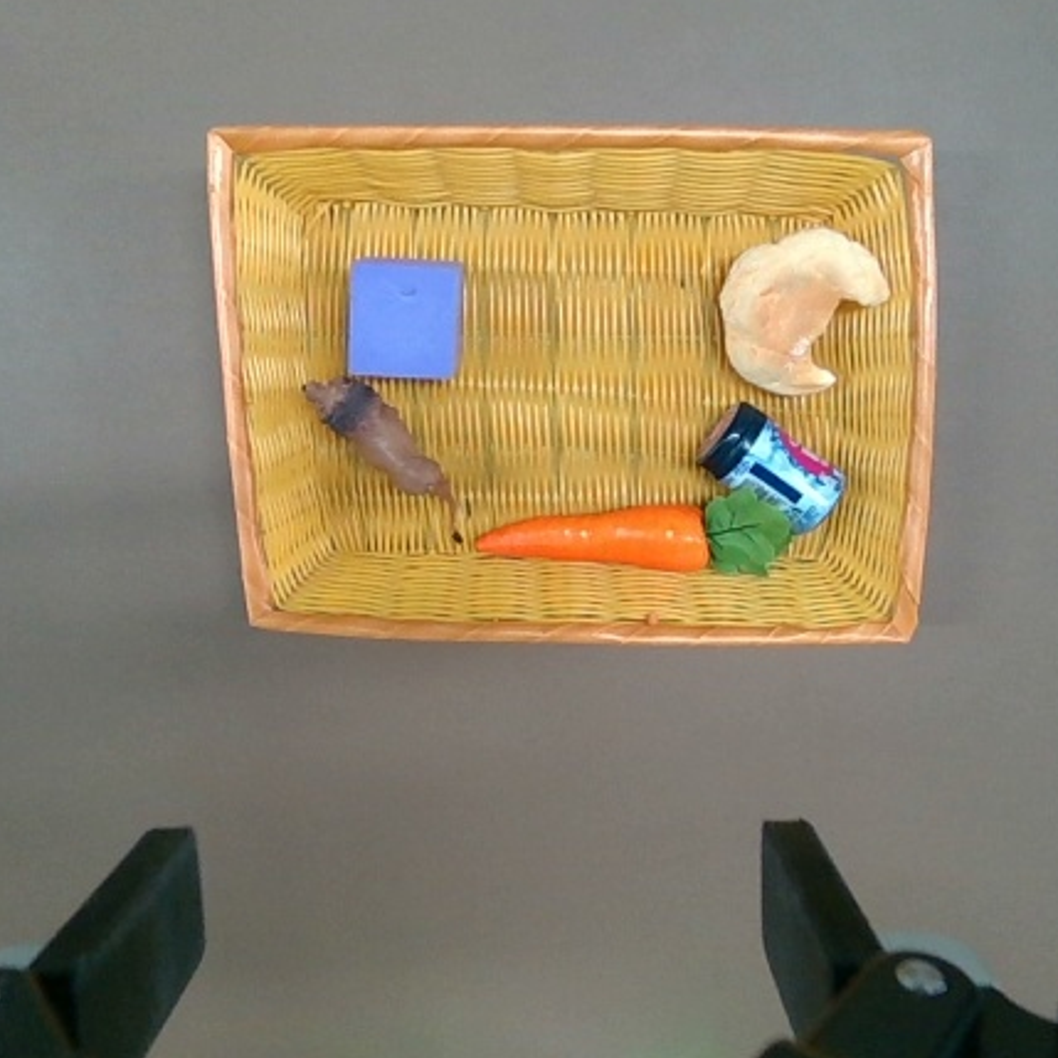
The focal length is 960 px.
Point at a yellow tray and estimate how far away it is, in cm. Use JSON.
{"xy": [247, 388], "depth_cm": 53.6}
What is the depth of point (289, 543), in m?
0.572
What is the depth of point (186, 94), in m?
0.572
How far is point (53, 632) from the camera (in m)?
0.625
